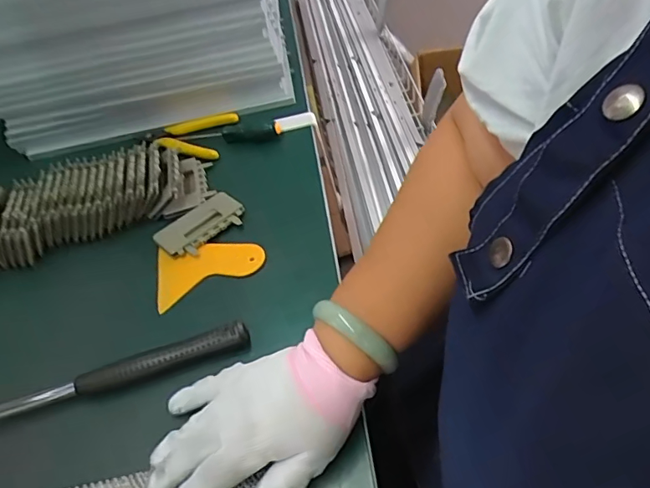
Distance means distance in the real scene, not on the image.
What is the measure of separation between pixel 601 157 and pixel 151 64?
1.816ft

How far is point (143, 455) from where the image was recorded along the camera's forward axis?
0.406 m

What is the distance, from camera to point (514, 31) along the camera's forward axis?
0.243 meters

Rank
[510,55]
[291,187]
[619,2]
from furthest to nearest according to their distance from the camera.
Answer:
[291,187] → [510,55] → [619,2]

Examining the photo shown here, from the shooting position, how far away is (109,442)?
0.411 metres

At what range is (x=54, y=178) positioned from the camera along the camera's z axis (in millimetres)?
545

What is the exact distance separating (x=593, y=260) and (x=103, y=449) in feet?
1.300

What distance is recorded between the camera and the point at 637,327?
0.144 meters

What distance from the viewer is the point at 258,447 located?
1.032 ft

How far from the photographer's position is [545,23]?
21.8 centimetres

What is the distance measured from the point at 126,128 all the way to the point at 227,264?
28.1cm

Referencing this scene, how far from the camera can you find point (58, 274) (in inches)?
20.38

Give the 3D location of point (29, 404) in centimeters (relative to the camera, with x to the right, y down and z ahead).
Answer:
(-22.5, 12.4, 40.4)

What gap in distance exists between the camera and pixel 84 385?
0.405 metres

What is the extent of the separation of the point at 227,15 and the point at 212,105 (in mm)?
103

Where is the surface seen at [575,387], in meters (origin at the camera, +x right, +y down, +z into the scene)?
(0.086, 0.050, 0.161)

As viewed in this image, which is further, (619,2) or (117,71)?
(117,71)

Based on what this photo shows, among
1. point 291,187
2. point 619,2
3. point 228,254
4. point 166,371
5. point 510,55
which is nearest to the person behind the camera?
point 619,2

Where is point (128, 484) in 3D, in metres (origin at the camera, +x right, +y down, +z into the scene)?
(-0.135, 0.167, 0.356)

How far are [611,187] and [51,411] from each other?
426mm

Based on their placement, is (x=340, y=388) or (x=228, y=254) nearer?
(x=340, y=388)

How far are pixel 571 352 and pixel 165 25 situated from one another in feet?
1.857

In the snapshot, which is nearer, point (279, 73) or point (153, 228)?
point (153, 228)
